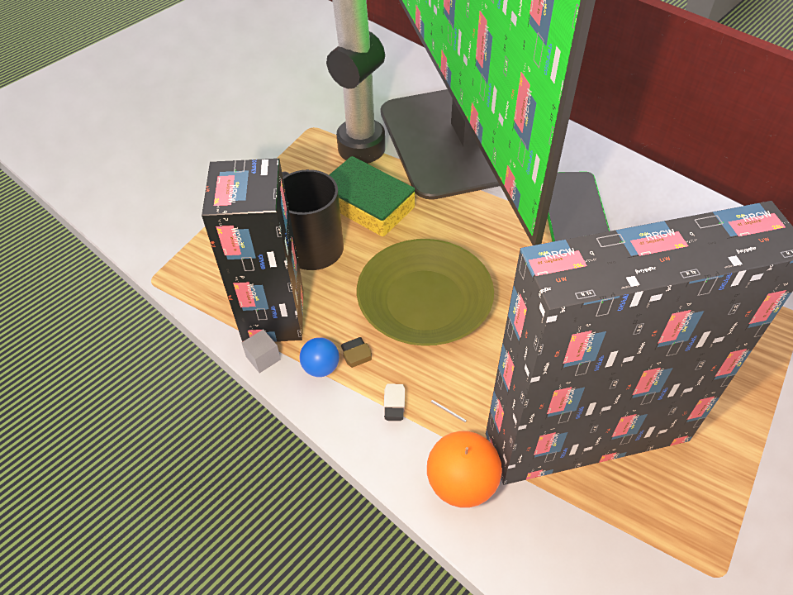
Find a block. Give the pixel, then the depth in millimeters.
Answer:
(261, 350), 756 millimeters

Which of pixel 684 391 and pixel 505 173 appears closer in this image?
pixel 684 391

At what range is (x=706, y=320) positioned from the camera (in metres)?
0.526

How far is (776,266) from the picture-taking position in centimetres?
49.1

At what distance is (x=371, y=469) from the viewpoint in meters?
0.700

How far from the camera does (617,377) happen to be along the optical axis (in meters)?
0.565

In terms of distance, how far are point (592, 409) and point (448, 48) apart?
1.773ft

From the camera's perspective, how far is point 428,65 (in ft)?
3.710

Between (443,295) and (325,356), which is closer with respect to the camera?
(325,356)

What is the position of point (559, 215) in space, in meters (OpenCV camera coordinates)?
(0.211, -0.106, 0.906)

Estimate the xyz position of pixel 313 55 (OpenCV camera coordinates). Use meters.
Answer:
(-0.136, -0.397, 1.152)

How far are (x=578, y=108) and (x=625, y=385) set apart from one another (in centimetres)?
72.6

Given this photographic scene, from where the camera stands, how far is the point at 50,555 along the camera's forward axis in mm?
1259

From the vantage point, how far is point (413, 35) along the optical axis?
135.0 centimetres

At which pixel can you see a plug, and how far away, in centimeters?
(356, 352), 77.4 centimeters

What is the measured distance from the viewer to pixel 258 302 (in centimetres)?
73.8

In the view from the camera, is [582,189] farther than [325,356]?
Yes

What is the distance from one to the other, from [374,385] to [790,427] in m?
0.433

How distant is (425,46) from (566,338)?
66.5 cm
